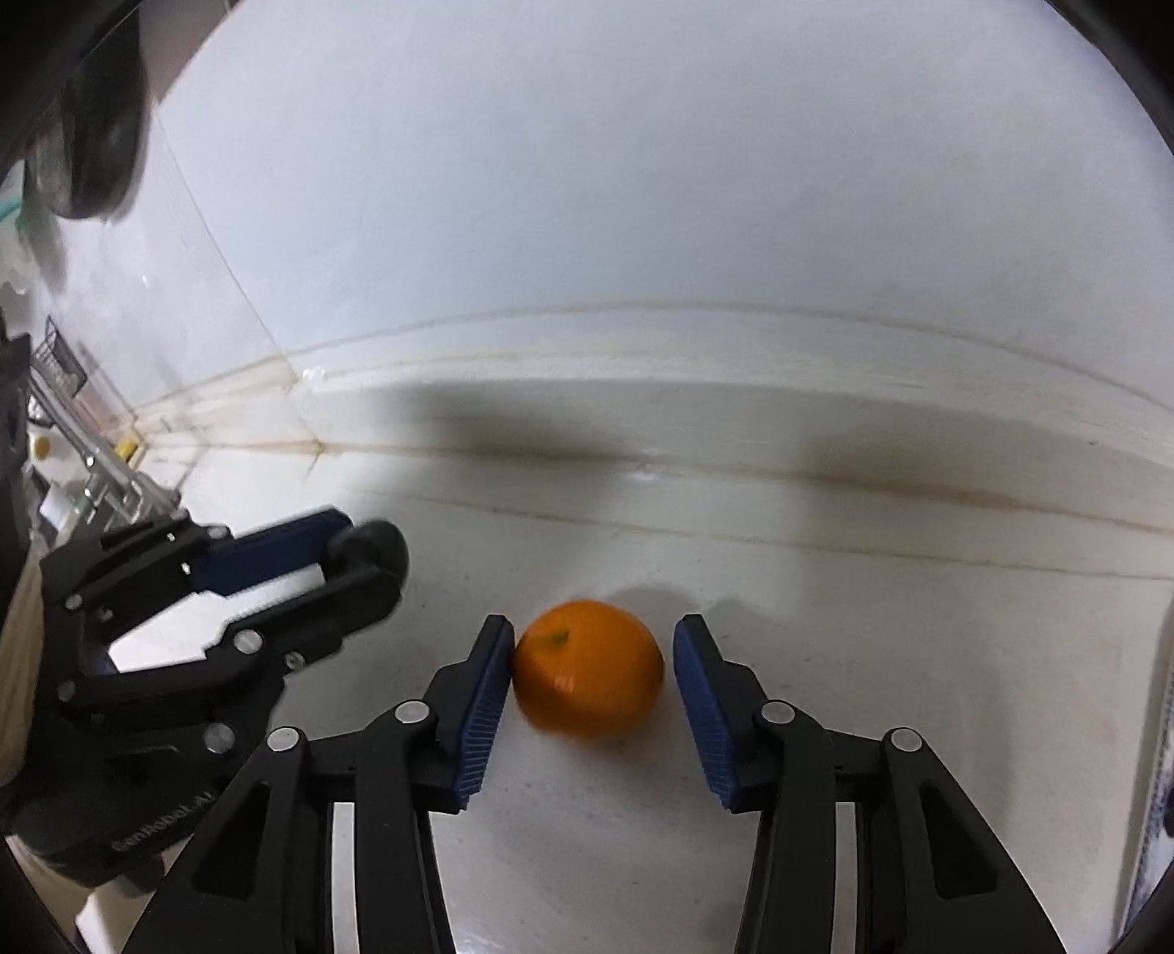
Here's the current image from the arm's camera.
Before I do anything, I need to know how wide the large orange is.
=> approx. 3.6cm
